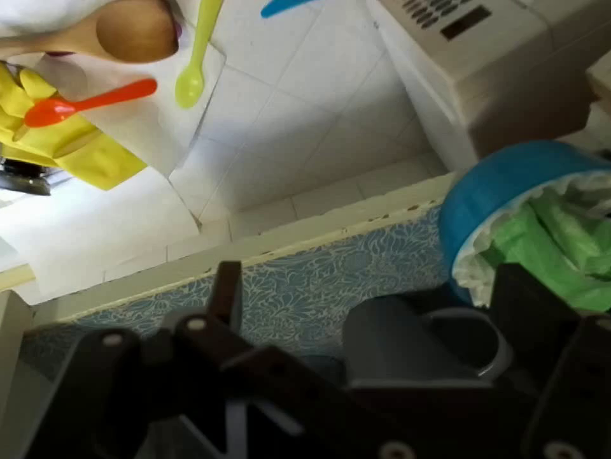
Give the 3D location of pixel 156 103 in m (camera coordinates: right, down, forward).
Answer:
(-0.191, -0.162, 0.589)

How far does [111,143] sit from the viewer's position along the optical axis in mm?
585

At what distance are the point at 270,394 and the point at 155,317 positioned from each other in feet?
0.868

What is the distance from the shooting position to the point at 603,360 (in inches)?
3.87

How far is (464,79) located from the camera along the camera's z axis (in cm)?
37.7

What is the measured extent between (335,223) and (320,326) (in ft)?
0.357

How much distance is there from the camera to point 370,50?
0.620m

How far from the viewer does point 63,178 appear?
637 millimetres

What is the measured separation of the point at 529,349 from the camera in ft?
0.459

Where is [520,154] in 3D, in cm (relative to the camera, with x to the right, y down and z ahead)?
(12.2, -4.3, 27.5)

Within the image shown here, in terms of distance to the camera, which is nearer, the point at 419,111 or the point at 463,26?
the point at 463,26

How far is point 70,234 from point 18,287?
158 mm

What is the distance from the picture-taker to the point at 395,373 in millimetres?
300

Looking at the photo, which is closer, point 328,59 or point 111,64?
point 111,64

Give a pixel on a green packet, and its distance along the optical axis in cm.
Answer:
[586, 248], 27.3 cm

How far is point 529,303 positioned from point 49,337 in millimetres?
306

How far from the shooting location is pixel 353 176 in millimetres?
766

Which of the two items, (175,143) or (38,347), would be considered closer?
(38,347)
